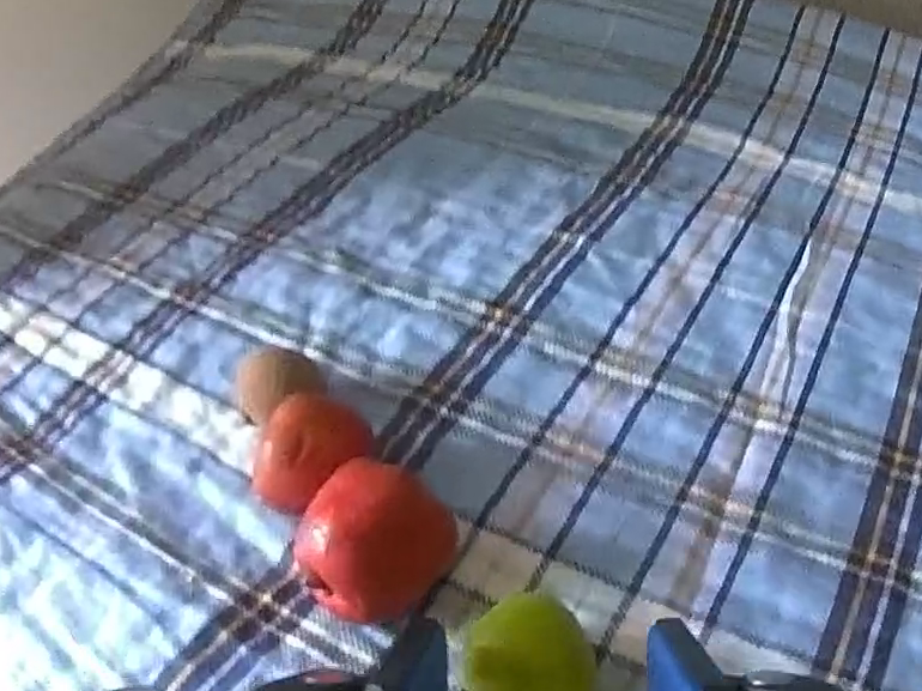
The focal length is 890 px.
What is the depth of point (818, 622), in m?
0.193
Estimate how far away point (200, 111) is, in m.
0.387
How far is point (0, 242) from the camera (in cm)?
31.8
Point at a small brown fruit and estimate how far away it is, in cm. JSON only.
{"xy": [268, 375], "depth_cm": 22.8}
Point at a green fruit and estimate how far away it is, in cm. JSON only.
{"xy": [528, 656], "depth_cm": 16.4}
